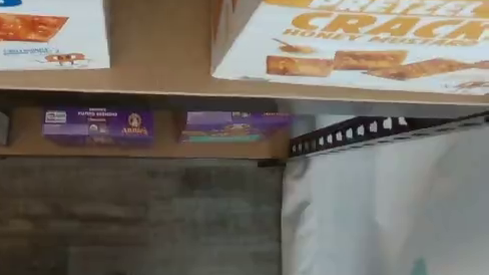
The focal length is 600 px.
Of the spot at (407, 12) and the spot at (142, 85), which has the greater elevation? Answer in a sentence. It's the spot at (407, 12).
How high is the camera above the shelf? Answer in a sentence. It's 30.4 centimeters up.
